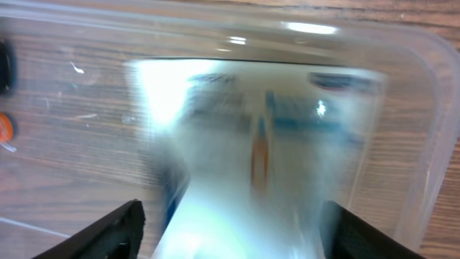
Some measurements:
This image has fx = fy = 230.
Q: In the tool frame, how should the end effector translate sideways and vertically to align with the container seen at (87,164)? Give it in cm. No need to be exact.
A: left 13cm, down 5cm
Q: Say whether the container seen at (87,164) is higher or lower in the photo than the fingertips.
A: higher
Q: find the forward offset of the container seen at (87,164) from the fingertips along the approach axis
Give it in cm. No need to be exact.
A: 10cm
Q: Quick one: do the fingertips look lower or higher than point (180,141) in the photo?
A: lower
